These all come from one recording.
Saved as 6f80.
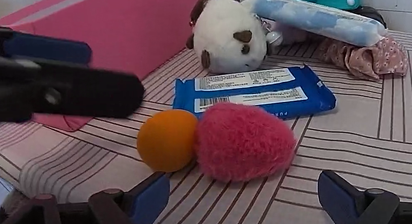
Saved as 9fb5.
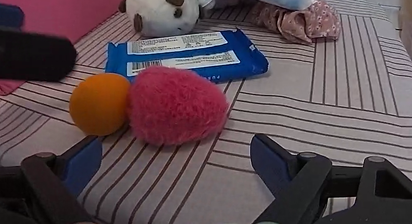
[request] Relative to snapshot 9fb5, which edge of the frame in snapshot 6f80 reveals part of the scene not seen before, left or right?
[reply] Left
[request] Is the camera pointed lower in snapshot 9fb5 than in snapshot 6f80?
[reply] Yes
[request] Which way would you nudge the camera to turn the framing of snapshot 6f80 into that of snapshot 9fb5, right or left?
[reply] Right
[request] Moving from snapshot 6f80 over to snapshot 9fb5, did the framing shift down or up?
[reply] Down
